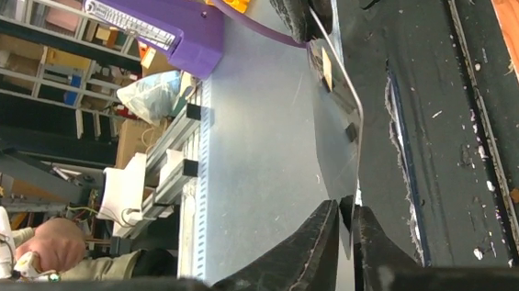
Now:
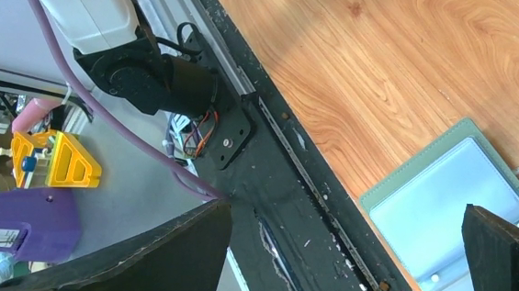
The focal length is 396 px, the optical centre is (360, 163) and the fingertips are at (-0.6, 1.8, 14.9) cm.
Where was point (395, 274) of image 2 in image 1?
out of view
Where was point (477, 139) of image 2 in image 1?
out of view
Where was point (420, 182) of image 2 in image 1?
out of view
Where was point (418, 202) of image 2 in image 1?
out of view
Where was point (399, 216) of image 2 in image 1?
out of view
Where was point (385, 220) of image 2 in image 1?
out of view
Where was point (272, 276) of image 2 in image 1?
[384, 141]
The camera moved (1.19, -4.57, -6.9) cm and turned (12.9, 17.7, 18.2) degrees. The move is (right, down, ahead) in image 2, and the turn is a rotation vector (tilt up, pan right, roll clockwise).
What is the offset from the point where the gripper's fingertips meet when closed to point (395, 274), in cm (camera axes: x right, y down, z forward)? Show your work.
Same point in image 1: out of view, so can't triangulate
Estimated depth ≈ 31.8 cm
Right of the camera = (x - centre x) * depth / focal length = (395 - 360) * 31.8 / 396 = 2.8 cm
Down from the camera = (y - centre y) * depth / focal length = (274 - 163) * 31.8 / 396 = 8.9 cm
From the fingertips = (right, down, depth) - fingertips = (2.8, 8.9, 31.8) - (-0.6, 1.8, 14.9) = (3.4, 7.1, 16.9) cm
Between the fingers? no
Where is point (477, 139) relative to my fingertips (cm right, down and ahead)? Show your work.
Same point in image 1: out of view, so can't triangulate
Estimated depth ≈ 26.0 cm
Right of the camera = (x - centre x) * depth / focal length = (477 - 360) * 26.0 / 396 = 7.7 cm
Down from the camera = (y - centre y) * depth / focal length = (139 - 163) * 26.0 / 396 = -1.6 cm
From the fingertips = (right, down, depth) - fingertips = (7.7, -1.6, 26.0) - (-0.6, 1.8, 14.9) = (8.3, -3.4, 11.1) cm
Between the fingers? no
